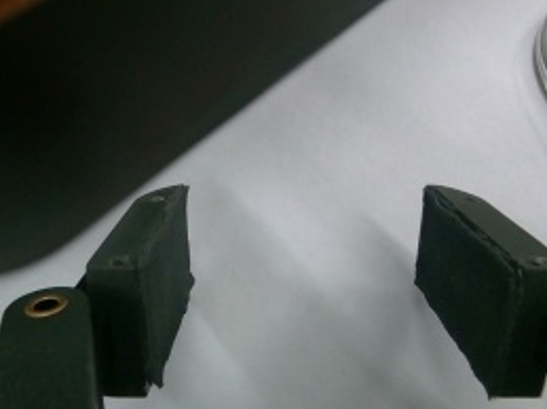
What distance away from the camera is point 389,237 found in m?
0.117

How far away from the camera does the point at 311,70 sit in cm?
14.4

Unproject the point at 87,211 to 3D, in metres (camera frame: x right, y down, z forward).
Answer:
(-0.048, 0.002, 0.117)

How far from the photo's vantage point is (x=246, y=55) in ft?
0.399

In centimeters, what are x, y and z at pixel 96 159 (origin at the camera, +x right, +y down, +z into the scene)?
(-4.2, -1.1, 10.7)

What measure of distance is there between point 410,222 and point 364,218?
1.2cm

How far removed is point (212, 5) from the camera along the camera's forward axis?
0.101m

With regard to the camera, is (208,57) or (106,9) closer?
(106,9)

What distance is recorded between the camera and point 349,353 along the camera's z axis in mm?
105

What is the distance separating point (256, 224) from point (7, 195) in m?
0.058

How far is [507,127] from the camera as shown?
131mm

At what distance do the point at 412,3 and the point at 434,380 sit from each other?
0.398ft

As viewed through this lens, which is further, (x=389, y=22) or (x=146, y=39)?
(x=389, y=22)

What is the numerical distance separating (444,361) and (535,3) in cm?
12.5

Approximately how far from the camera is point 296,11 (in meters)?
0.125

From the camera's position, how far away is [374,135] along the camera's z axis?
5.19 inches

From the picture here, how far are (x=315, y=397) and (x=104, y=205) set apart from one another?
0.067 m

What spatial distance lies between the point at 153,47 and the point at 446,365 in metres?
0.095

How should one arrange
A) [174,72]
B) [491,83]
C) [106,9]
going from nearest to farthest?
[106,9], [174,72], [491,83]

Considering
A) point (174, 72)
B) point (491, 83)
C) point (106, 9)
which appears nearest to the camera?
point (106, 9)

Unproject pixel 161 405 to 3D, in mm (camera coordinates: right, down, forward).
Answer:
(-25, 44, 102)

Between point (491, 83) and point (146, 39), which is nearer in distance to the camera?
point (146, 39)

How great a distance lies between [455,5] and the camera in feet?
0.507
